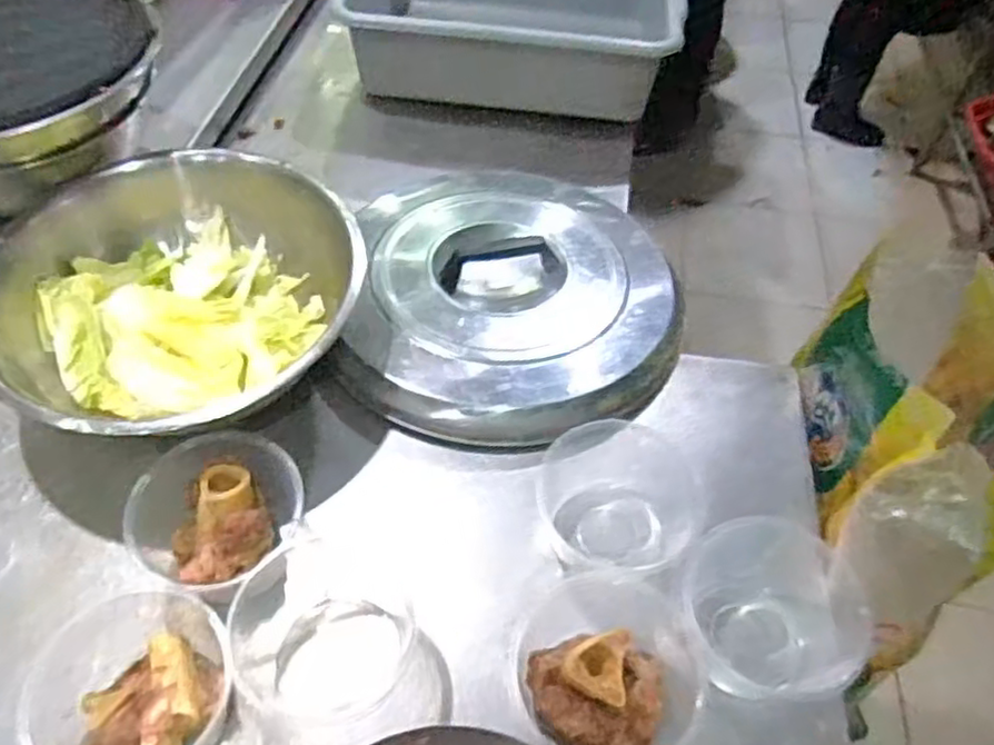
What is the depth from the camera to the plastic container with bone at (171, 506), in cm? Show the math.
Opposite edges: (151, 573), (280, 445)
Physical span across the line of sight ≈ 16.3 cm
Apparent span = sqrt((280 - 151)^2 + (573 - 445)^2) = 182 px
Focal length ≈ 750 px
Depth = focal length * physical span / apparent span = 750 * 16.3 / 182 = 67.2 cm
